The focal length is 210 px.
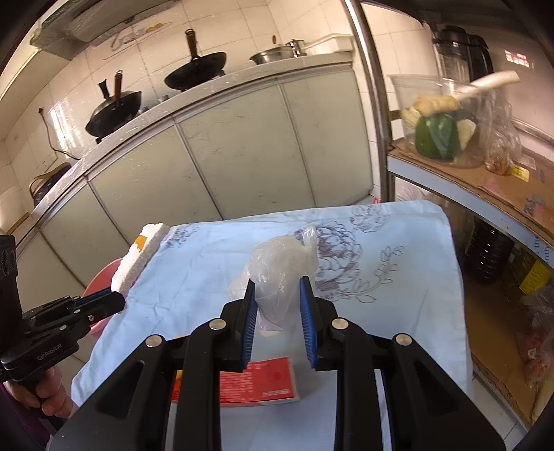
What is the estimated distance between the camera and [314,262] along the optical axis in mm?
131

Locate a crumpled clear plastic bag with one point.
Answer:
(280, 271)

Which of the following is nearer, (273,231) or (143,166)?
(273,231)

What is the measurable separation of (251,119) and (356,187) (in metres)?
0.627

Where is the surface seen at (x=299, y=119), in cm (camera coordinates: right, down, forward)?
(8.5, -42.4, 74.5)

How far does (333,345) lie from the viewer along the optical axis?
0.230 feet

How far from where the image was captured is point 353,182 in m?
1.002

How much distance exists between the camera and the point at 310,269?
124mm

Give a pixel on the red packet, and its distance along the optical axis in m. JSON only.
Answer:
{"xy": [256, 381], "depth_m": 0.150}

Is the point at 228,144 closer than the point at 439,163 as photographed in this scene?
No

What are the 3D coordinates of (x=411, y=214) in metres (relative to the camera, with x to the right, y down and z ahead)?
(0.179, -0.021, 0.247)

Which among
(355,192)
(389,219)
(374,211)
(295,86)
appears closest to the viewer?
(389,219)

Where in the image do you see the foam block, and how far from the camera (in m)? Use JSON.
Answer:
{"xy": [138, 258], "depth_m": 0.164}

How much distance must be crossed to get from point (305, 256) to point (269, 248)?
0.072ft

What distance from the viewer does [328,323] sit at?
3.19 inches

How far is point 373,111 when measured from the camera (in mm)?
350

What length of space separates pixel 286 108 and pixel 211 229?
1.870 ft

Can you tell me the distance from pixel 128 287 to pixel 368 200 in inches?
44.75

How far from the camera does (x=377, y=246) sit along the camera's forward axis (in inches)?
9.68

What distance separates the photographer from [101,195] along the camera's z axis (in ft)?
1.874
